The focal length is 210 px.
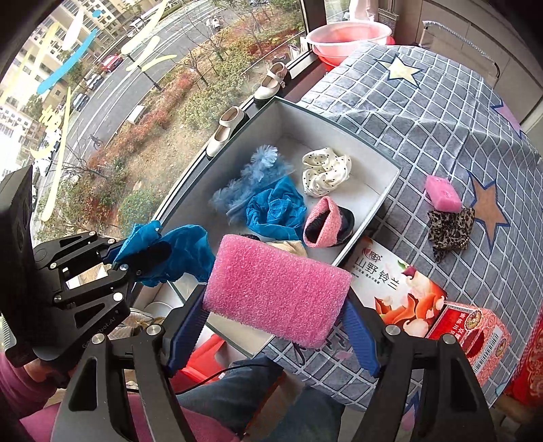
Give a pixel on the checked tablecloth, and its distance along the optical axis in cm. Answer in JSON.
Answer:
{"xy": [423, 111], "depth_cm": 29.7}

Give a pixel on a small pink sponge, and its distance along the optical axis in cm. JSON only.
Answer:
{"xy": [443, 193], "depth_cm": 22.9}

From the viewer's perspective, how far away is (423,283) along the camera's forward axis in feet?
0.671

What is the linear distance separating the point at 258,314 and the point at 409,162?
35.2cm

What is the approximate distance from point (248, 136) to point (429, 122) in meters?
0.337

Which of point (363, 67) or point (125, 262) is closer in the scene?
point (125, 262)

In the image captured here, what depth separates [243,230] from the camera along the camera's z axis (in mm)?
330

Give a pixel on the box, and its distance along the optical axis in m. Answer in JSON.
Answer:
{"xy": [317, 133], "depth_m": 0.279}

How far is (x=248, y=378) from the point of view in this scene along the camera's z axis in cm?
38.2

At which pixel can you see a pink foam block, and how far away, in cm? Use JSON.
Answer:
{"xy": [276, 288], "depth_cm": 9.8}

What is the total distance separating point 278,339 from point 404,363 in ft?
0.868

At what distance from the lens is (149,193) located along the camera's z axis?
155.7 cm

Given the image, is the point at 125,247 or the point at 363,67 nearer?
the point at 125,247

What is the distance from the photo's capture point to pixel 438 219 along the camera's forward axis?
0.236m

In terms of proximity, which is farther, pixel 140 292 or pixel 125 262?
pixel 140 292

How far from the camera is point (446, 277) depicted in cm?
24.7

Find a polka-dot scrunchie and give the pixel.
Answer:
(325, 172)

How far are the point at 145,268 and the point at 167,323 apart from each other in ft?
0.275

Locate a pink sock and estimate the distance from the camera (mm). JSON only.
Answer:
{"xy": [323, 223], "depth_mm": 261}

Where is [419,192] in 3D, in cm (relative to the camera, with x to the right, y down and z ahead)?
(24.3, -6.7, 28.2)

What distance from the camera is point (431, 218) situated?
247mm

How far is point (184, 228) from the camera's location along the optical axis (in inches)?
6.53

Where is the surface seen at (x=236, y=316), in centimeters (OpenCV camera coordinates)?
(-1.8, 4.2, 9.7)
